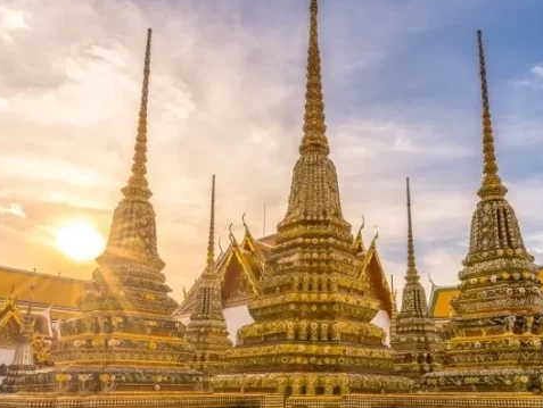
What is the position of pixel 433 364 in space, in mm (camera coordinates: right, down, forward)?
(4794, 4761, 15823)

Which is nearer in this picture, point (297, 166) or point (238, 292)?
point (297, 166)

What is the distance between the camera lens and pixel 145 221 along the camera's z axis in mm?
10273

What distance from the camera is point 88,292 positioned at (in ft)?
30.2

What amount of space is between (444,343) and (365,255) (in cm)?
1836

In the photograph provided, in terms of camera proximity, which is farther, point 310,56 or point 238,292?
point 238,292

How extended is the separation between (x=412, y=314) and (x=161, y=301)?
31.9 ft

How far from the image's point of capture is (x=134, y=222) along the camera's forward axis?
10.2 meters

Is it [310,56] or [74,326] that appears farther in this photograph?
[310,56]

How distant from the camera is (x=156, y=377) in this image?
26.2 feet

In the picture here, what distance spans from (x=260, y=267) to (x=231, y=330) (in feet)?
12.2

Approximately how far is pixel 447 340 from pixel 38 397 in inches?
238

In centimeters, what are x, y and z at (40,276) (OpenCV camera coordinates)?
(-1744, 562, 4336)

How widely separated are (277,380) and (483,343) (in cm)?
322

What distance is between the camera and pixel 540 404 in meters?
6.69

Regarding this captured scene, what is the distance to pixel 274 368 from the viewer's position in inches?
322

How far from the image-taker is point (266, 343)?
8623mm

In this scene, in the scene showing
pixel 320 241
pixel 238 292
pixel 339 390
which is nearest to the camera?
pixel 339 390

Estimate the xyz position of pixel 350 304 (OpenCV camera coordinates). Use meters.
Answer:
(1.27, 1.62, 8.77)

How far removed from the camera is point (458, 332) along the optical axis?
8.71m

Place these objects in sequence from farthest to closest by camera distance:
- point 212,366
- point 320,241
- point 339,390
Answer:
point 212,366 → point 320,241 → point 339,390

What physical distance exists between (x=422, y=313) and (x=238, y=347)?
930cm

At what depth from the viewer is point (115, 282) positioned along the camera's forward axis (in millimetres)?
9260
